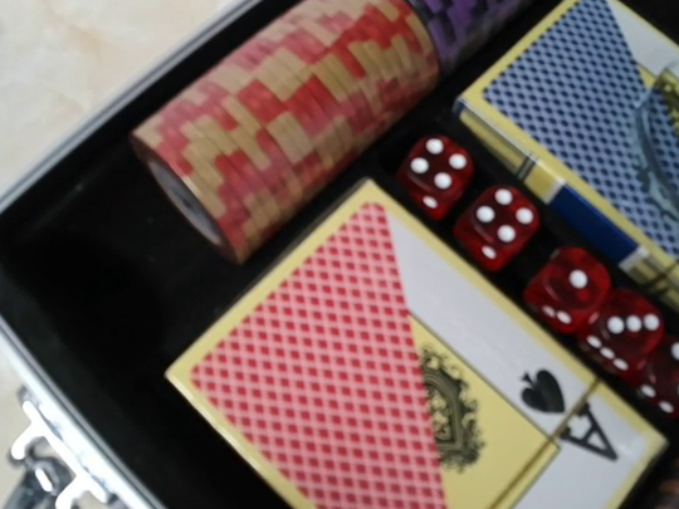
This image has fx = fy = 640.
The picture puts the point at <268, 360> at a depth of 13.3cm.
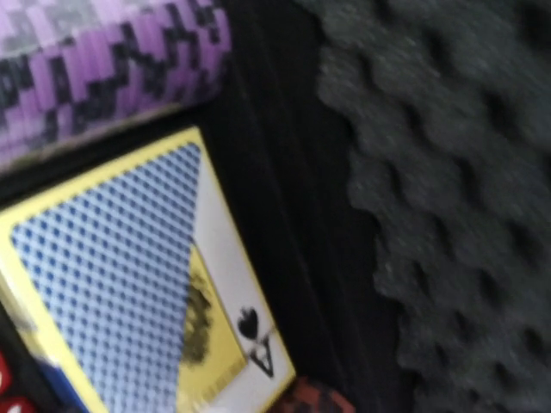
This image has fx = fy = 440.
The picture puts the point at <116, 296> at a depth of 10.0cm.
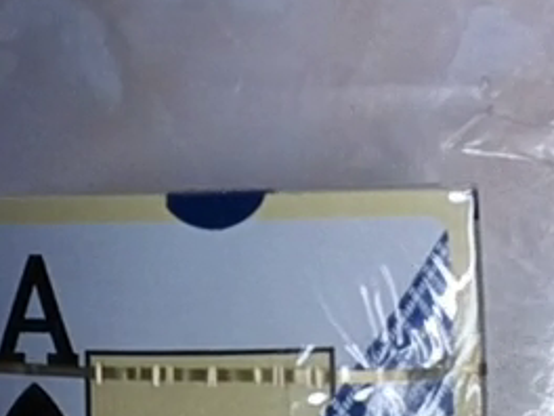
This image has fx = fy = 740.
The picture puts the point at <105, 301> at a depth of 8.3cm.
